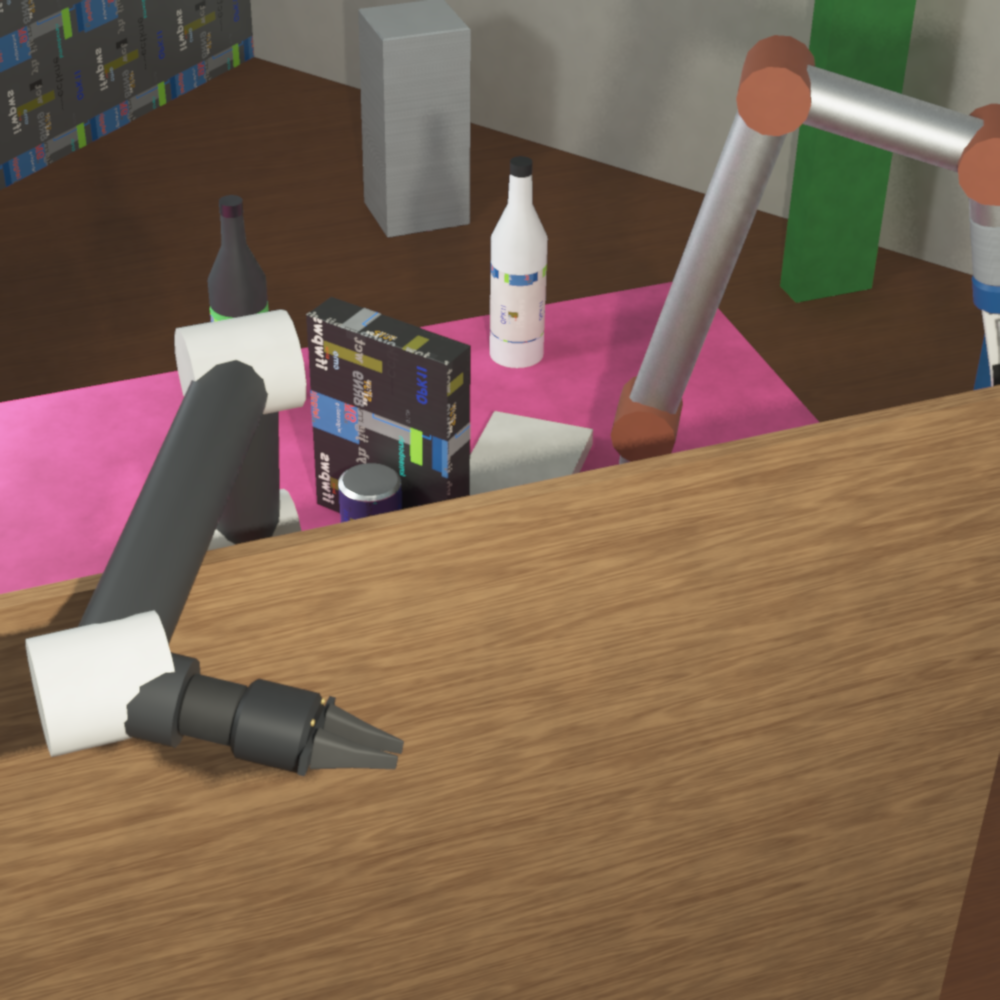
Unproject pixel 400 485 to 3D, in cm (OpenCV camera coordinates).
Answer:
(-11.9, -1.7, 221.7)

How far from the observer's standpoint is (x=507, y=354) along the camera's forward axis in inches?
102.80

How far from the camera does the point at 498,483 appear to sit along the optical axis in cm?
235.7

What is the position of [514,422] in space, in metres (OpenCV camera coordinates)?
(0.019, -0.103, 2.467)

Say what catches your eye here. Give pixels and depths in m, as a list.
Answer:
- bottle [518, 275]: 2.532 m

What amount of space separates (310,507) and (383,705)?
0.550 metres

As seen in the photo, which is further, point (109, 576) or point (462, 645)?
point (462, 645)

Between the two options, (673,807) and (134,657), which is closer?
(134,657)

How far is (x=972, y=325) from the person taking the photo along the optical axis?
439.6 cm

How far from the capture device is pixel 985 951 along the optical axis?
114.19 inches

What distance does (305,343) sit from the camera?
4288mm

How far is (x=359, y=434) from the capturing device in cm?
224.8

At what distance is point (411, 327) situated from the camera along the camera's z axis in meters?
2.170

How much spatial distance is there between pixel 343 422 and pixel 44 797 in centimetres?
66.1

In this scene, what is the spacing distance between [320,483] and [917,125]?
33.80 inches

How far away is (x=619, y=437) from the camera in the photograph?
7.233ft

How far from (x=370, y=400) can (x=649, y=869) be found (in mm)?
639

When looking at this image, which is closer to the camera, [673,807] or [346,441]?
[673,807]
